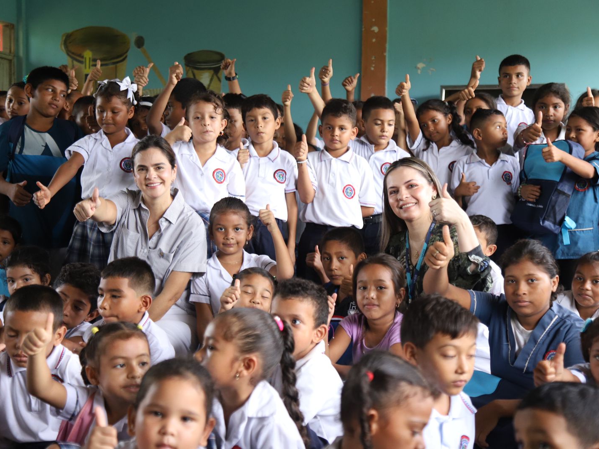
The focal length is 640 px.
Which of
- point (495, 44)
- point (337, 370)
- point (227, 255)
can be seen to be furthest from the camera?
point (495, 44)

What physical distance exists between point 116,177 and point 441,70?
15.3 ft

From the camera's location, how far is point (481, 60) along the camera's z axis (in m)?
4.68

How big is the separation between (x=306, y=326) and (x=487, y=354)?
647mm

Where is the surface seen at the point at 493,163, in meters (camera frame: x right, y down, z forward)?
(1.16, -0.37, 3.83)

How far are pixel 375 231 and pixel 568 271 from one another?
1.12 metres

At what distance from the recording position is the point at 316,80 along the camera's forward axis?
24.7 feet

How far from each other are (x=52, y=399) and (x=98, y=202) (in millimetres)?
1080

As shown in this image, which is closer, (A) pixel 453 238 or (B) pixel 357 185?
(A) pixel 453 238

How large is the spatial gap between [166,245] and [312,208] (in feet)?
3.60

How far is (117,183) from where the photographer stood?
3.39 m

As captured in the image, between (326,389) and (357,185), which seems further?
(357,185)

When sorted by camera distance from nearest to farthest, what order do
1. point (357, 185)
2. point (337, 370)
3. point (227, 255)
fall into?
point (337, 370) → point (227, 255) → point (357, 185)

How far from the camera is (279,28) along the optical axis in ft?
24.7

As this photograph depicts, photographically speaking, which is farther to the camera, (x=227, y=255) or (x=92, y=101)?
(x=92, y=101)

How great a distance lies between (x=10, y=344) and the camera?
2198mm

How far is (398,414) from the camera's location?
4.86ft

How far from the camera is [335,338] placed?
257cm

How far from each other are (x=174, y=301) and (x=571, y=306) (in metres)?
1.84

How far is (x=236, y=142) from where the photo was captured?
399cm

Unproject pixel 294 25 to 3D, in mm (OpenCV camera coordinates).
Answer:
(-59, -2322, 7485)

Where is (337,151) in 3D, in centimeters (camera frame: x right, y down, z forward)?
(23, -45, 390)

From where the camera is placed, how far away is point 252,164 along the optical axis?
12.4 ft
